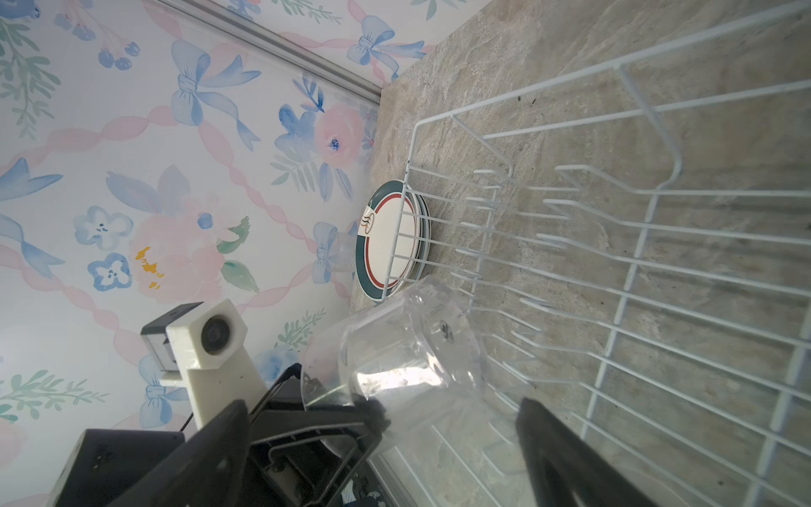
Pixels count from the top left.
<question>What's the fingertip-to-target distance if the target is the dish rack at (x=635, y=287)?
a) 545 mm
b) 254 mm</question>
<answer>b) 254 mm</answer>
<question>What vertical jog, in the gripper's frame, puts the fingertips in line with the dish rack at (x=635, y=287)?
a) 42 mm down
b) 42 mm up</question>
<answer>a) 42 mm down</answer>
